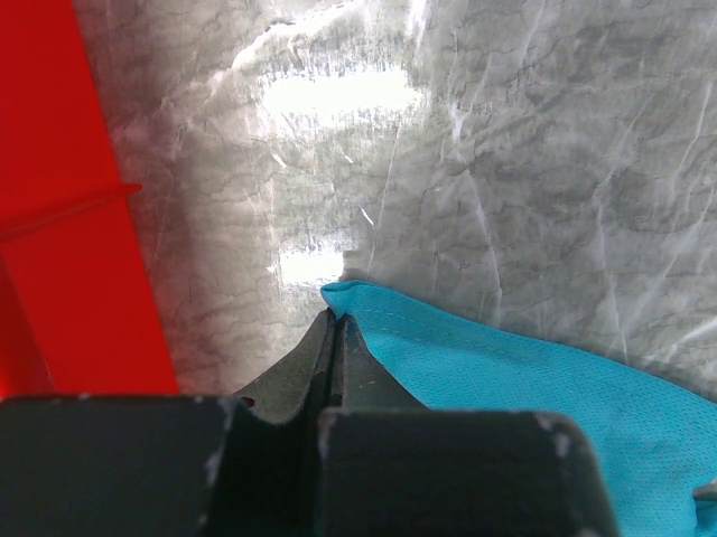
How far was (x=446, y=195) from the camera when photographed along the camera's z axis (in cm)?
13.6

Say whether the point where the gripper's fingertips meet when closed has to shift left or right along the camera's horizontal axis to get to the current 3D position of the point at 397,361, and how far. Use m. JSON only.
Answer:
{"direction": "right", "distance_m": 0.020}

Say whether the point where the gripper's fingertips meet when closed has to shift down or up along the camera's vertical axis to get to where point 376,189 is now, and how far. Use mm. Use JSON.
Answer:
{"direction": "up", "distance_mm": 44}

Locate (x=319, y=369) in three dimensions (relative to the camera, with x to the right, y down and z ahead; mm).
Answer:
(-8, 21, 95)

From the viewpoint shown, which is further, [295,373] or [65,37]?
[65,37]

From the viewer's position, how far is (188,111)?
0.141 metres

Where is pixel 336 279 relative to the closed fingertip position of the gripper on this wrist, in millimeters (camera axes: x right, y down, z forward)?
(-1, -15, 6)

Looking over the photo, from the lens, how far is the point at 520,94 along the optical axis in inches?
4.75

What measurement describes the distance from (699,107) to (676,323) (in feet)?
0.214

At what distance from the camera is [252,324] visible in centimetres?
17.0

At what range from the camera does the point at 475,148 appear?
12.9cm

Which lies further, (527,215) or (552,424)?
(527,215)

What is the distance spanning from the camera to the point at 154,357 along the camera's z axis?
0.552 ft

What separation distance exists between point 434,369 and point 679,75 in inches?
4.37

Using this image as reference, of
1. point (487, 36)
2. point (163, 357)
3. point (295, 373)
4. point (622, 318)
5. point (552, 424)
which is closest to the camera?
point (552, 424)

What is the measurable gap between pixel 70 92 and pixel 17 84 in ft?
0.067

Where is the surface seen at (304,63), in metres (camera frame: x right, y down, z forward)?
(-0.016, -0.061, 0.128)

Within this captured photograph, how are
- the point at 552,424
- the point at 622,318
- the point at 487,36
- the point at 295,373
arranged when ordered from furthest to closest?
1. the point at 622,318
2. the point at 487,36
3. the point at 295,373
4. the point at 552,424

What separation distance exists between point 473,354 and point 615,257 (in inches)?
2.13

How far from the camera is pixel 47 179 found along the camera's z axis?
0.115 metres

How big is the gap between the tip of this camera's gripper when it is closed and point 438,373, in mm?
40

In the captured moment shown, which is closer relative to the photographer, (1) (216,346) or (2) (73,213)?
(2) (73,213)

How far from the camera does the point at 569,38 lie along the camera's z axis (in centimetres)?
11.3

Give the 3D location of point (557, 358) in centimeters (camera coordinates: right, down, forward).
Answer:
(6.8, 2.9, 14.7)

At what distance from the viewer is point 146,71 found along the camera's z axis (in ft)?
0.455
